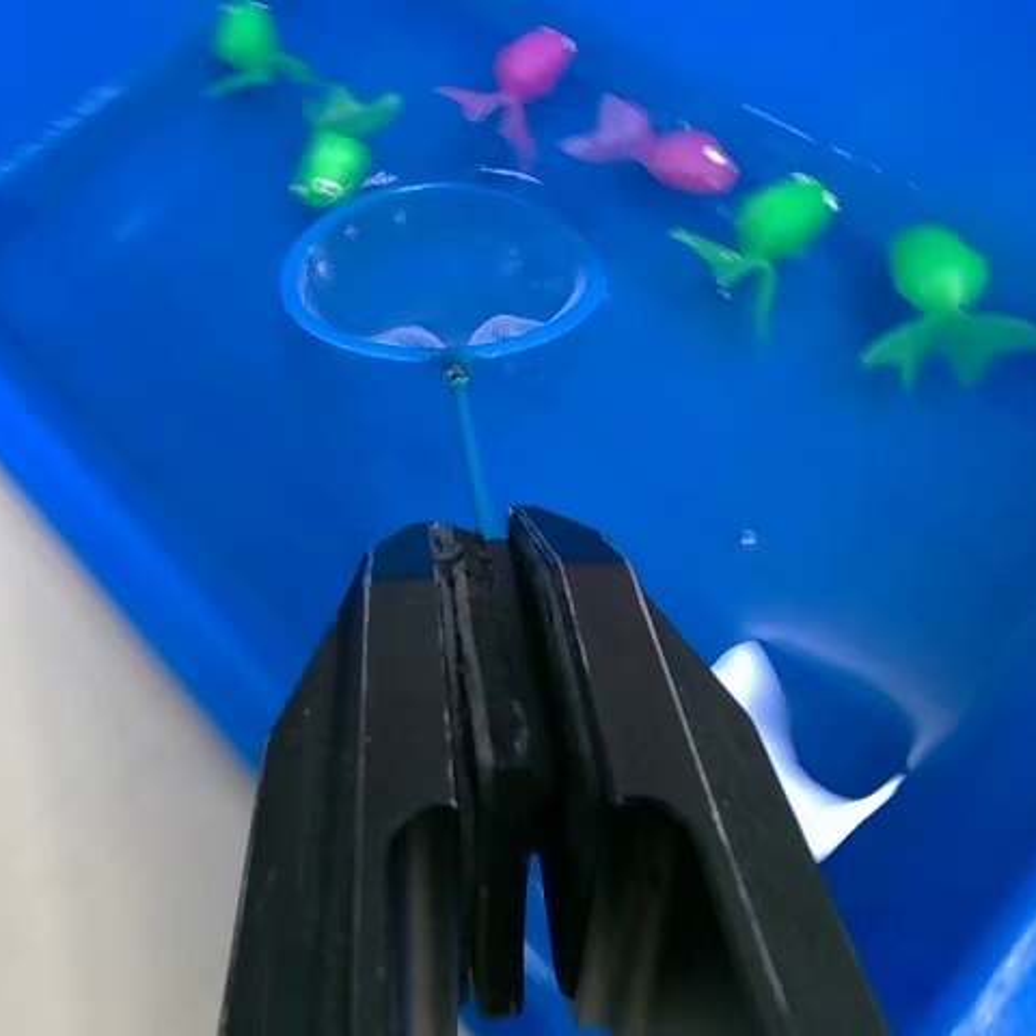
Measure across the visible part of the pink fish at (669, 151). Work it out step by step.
Real span ≈ 3.9 cm
Edge pixels: (597, 127), (736, 174)
Span in the image = √((736 - 597)² + (174 - 127)²) = 147 px
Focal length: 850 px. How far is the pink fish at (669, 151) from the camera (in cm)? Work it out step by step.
Distance from the camera = focal length · real span / span in the image = 850 · 3.9 / 147 = 22.6 cm
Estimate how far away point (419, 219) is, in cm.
20.1
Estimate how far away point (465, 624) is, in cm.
7.1
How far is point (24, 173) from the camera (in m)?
0.246
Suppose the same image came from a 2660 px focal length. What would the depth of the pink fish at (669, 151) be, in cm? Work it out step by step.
Distance from the camera = focal length · real span / span in the image = 2660 · 3.9 / 147 = 70.6 cm
